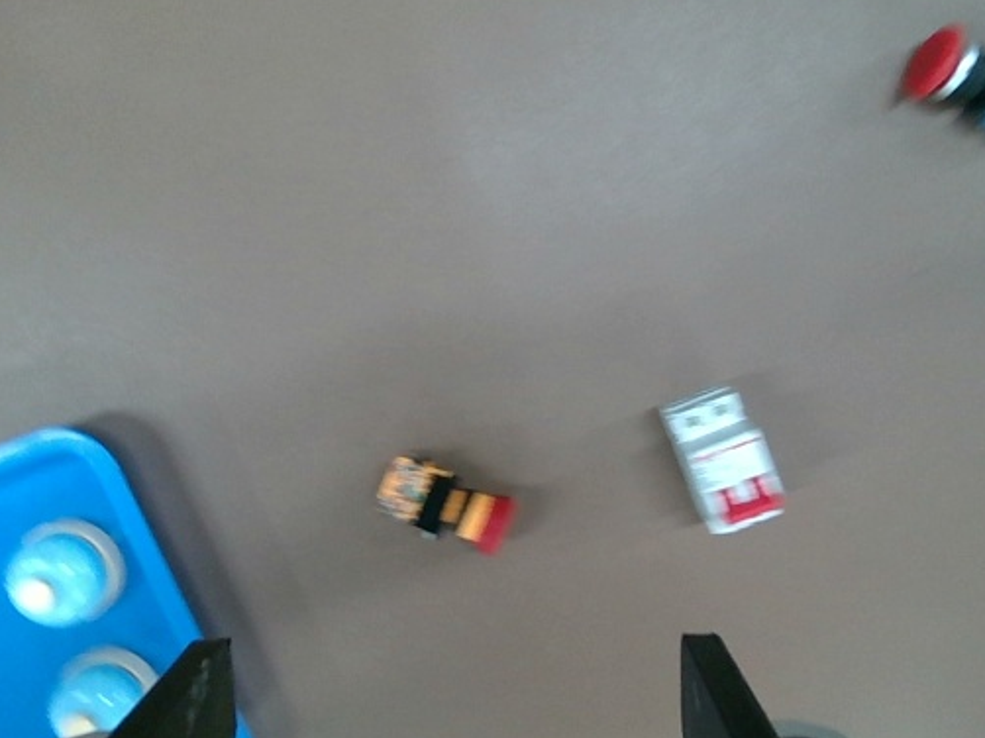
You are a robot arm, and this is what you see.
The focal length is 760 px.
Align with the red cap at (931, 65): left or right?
right
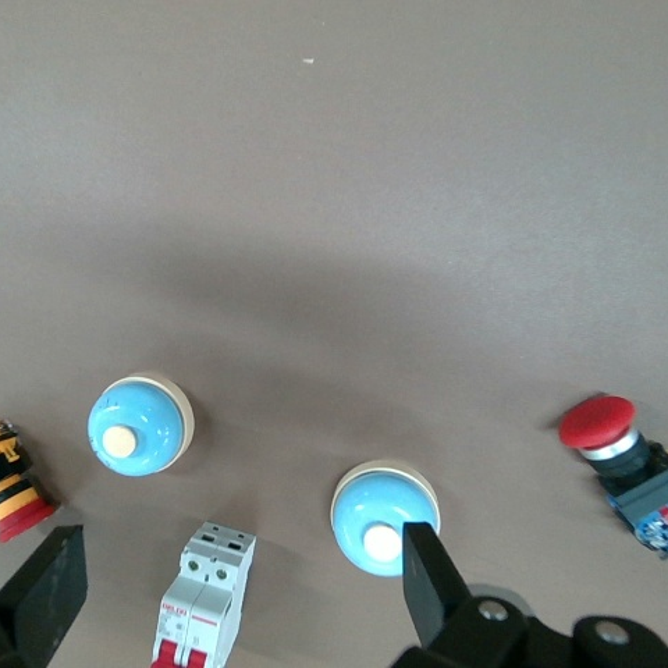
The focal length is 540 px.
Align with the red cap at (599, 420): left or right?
right
